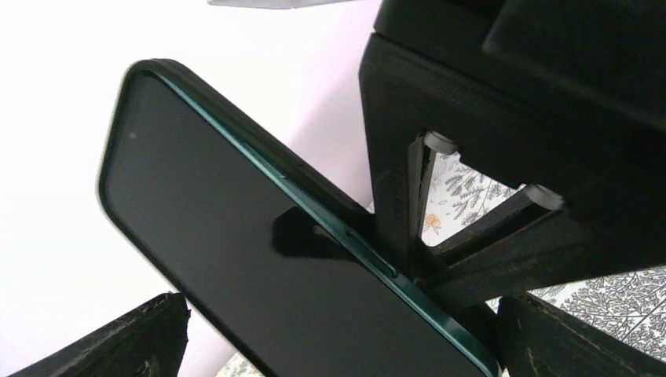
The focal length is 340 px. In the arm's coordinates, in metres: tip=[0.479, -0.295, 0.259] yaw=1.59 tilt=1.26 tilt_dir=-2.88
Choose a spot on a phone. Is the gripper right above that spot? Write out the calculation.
Phone: at (211, 200)
Where the gripper would land: (370, 325)
Error right in the image ≈ -0.027 m
Error up in the image ≈ 0.034 m
Image right, in the arm's axes = (cos(yaw), sin(yaw)) = (cos(1.59), sin(1.59)) = (-0.019, 1.000)
Image up, in the arm's axes = (-sin(yaw), cos(yaw)) = (-1.000, -0.019)
Move = error right · image right + error up · image up = -0.027 · (-0.019, 1.000) + 0.034 · (-1.000, -0.019) = (-0.033, -0.028) m
Goal = tip + move = (0.479, -0.295) + (-0.033, -0.028) = (0.446, -0.323) m
Distance to move = √((-0.033)² + (-0.028)²) = 0.043 m
Lined up (within 0.02 m)? 0.043 ≥ 0.02, so no
